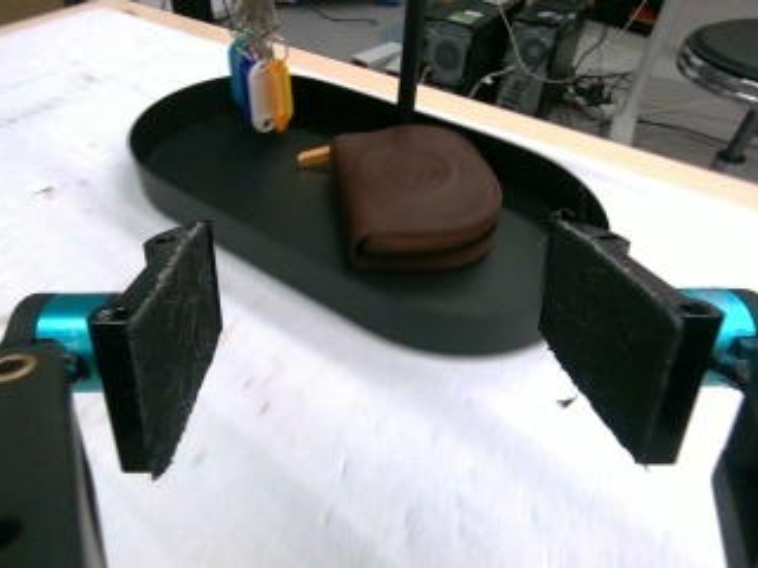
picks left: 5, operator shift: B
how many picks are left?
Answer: There are 5 picks left.
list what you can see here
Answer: I can see a black tray, a brown pouch, a bunch of coloured key tags, two gripper jaws, computer cases, cables and a round black stool.
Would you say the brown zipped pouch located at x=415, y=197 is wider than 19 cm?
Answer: no
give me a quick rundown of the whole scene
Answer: A black oval tray sits on a white table, holding a brown pouch, with colourful key tags hanging at its far left end. Two black gripper jaws with teal parts are open in the foreground. Behind the table there are dark computer cases, tangled cables and a round stool on the floor.
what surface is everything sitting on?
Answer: It's a white tabletop with a light wood-coloured edge.
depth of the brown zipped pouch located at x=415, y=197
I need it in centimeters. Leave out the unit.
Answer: 27.1
